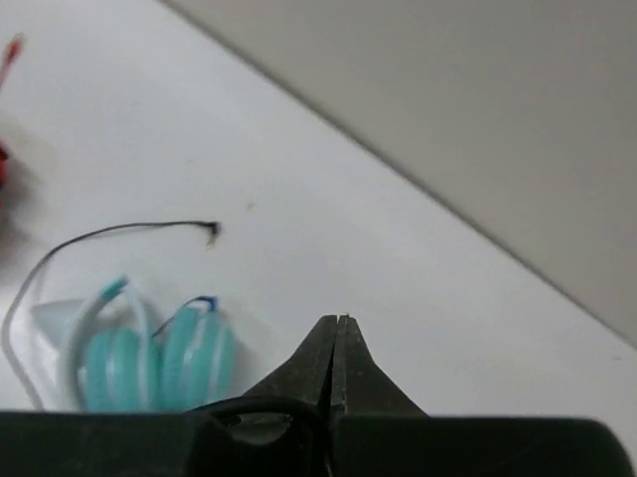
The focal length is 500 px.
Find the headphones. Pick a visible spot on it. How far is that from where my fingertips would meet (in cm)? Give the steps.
Where the fingertips would meet: at (337, 328), depth ~ 14.9 cm
Headphones: at (134, 375), depth ~ 38.0 cm
Ahead = object depth - fingertip depth = 38.0 - 14.9 = 23.1 cm
Right of the fingertips ~ -16.4 cm
Down from the fingertips ~ 6.6 cm
Distance = sqrt(ahead**2 + right**2 + down**2) = sqrt(23.1**2 + (-16.4)**2 + 6.6**2) = 29.1 cm
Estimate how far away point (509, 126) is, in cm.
44.0
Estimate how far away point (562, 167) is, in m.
0.44
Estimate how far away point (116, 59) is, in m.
0.56
